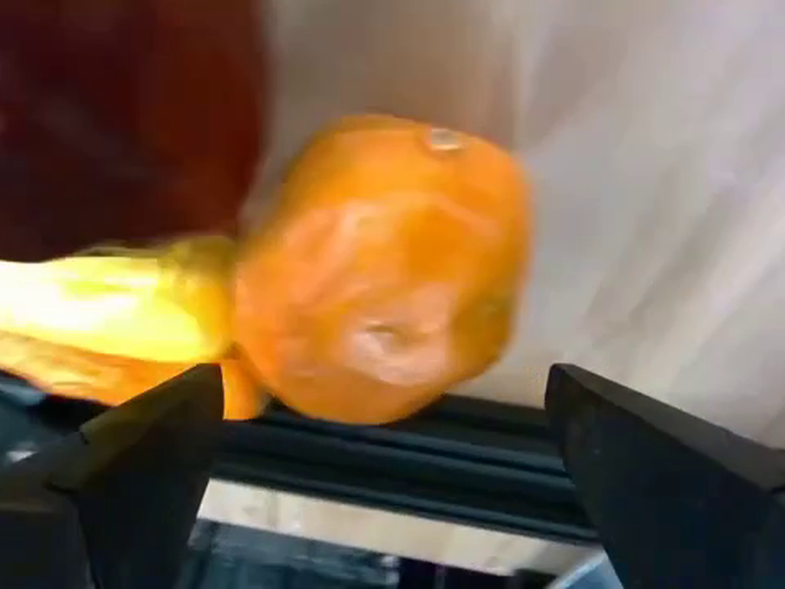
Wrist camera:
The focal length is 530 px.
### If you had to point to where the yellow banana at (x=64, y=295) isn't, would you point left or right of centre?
Right

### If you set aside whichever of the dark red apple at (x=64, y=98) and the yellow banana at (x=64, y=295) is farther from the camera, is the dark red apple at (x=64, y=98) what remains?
Yes

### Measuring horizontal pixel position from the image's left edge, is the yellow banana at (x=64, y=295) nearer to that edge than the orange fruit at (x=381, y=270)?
Yes

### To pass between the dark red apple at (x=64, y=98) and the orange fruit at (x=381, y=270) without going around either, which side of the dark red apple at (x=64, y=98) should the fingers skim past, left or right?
Right

